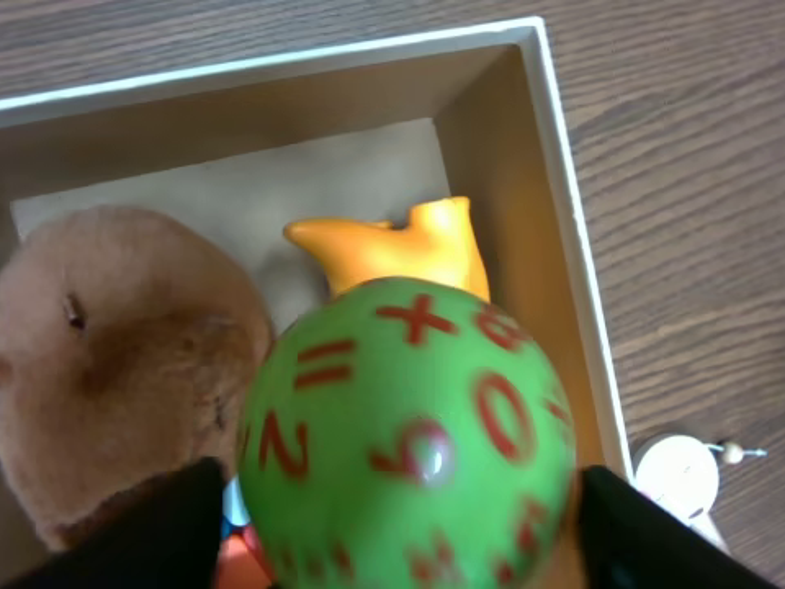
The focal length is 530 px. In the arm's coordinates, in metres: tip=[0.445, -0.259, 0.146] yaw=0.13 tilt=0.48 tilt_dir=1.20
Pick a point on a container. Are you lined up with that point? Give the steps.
Container: at (509, 180)
Going straight down, the gripper lands at: (398, 483)
Gap right in the picture ≈ 0.060 m
Gap up in the picture ≈ 0.072 m
Picture right, in the arm's axes = (cos(yaw), sin(yaw)) = (cos(0.13), sin(0.13)) = (0.992, 0.130)
Picture up, in the arm's axes = (-sin(yaw), cos(yaw)) = (-0.130, 0.992)
Move = gap right · picture right + gap up · picture up = 0.060 · (0.992, 0.130) + 0.072 · (-0.130, 0.992) = (0.050, 0.079) m
Target = tip + move = (0.445, -0.259) + (0.050, 0.079) = (0.495, -0.180) m
Distance to move = √(0.050² + 0.079²) = 0.093 m
Lined up (within 0.02 m)? 0.093 ≥ 0.02, so no
